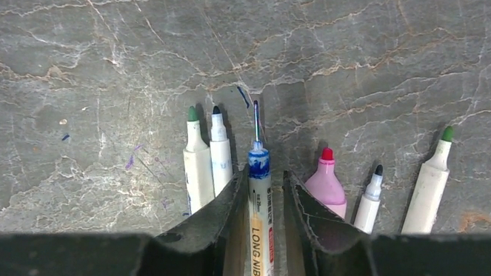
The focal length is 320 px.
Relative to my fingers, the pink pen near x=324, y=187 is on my right.
